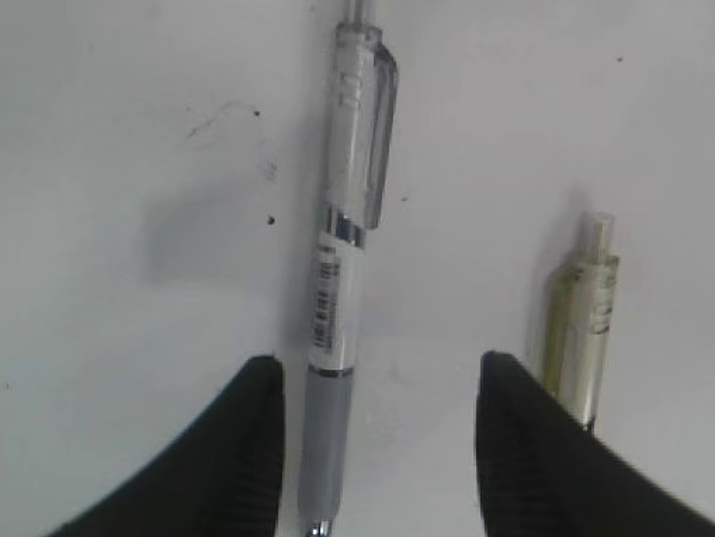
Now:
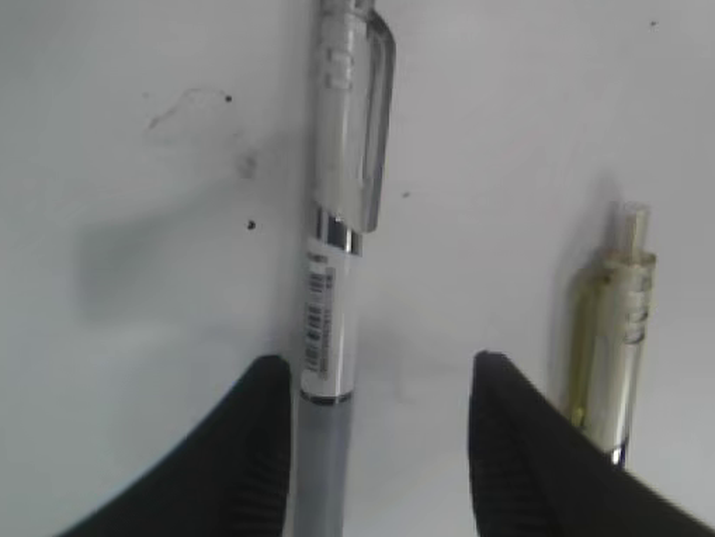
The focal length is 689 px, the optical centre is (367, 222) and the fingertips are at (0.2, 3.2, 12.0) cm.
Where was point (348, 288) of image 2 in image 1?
[353, 276]
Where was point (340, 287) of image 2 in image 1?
[346, 275]
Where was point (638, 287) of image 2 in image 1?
[603, 284]
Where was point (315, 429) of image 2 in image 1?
[319, 400]
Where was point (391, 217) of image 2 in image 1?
[391, 217]
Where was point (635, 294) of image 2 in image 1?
[601, 290]
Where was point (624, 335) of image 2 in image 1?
[591, 326]
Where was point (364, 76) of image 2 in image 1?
[371, 97]
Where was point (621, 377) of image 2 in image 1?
[589, 363]
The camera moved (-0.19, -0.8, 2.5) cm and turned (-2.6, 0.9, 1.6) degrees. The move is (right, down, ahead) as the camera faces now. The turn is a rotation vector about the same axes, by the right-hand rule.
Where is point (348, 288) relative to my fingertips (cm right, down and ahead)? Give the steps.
Match in image 1: (353, 276)
Lens distortion: small
With the camera's turn undone = (353, 276) rotated by (2.6, -0.9, -1.6) degrees = (343, 245)
Shift in y = 245 - 288 = -43 px
Pixels from centre = 245 - 222 = 23 px
Depth = (focal length × move down - pixels from centre × move ahead) / shift = (689 × (-0.8) - 23 × 2.5) / (-43) = (-551.2 - 57.5) / (-43) = -608.7 / (-43) = 14.2 cm
Right of the camera = (x - centre x) × depth / focal length = (348 - 367) × 14.2 / 689 = -0.4 cm
Down from the camera = (y - centre y) × depth / focal length = (288 - 222) × 14.2 / 689 = 1.4 cm
From the fingertips = (right, down, depth) - fingertips = (-0.4, 1.4, 14.2) - (0.2, 3.2, 12.0) = (-0.6, -1.8, 2.2) cm
Is that point where the fingertips would close? no
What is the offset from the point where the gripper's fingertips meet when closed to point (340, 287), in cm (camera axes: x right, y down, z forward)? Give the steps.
Match in image 1: (346, 275)
Lens distortion: small
With the camera's turn undone = (346, 275) rotated by (2.6, -0.9, -1.6) degrees = (336, 244)
Shift in y = 244 - 287 = -43 px
Pixels from centre = 244 - 222 = 22 px
Depth = (focal length × move down - pixels from centre × move ahead) / shift = (689 × (-0.8) - 22 × 2.5) / (-43) = (-551.2 - 55) / (-43) = -606.2 / (-43) = 14.1 cm
Right of the camera = (x - centre x) × depth / focal length = (340 - 367) × 14.1 / 689 = -0.6 cm
Down from the camera = (y - centre y) × depth / focal length = (287 - 222) × 14.1 / 689 = 1.3 cm
From the fingertips = (right, down, depth) - fingertips = (-0.6, 1.3, 14.1) - (0.2, 3.2, 12.0) = (-0.8, -1.9, 2.1) cm
Is that point where the fingertips would close? no
